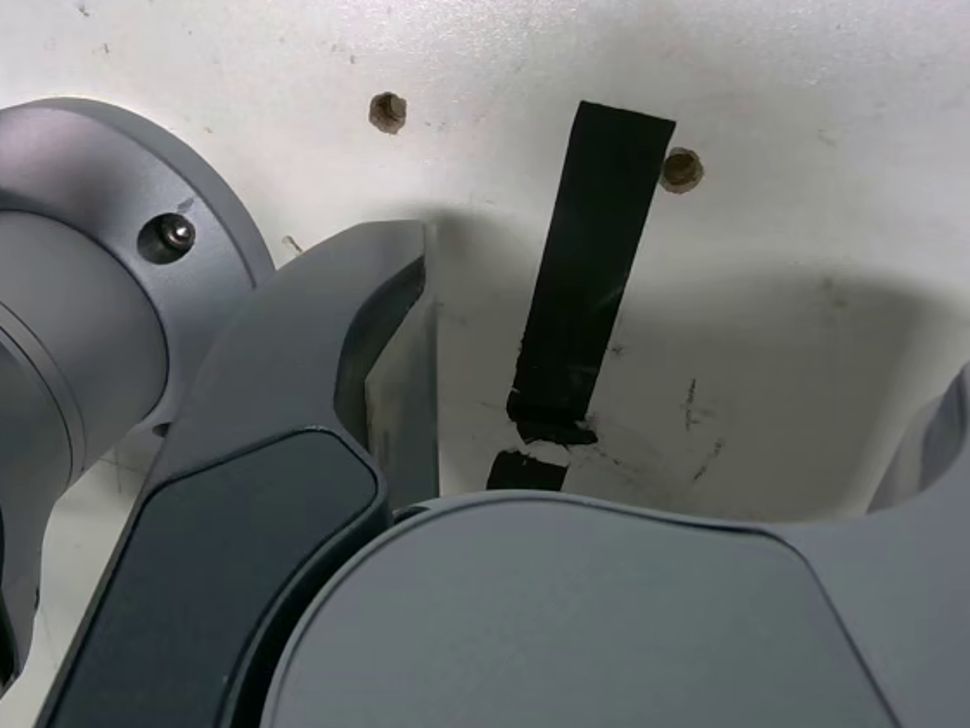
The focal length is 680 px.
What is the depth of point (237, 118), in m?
0.154
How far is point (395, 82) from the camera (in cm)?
14.0
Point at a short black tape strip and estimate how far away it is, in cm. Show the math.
Position in the image: (592, 260)
Edge pixels: (539, 266), (625, 288)
Apparent size = sqrt((625 - 539)^2 + (288 - 266)^2) = 89 px
Real size ≈ 1.9 cm
Distance from the camera = focal length * real size / apparent size = 680 * 1.9 / 89 = 14.5 cm
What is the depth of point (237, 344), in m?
0.089
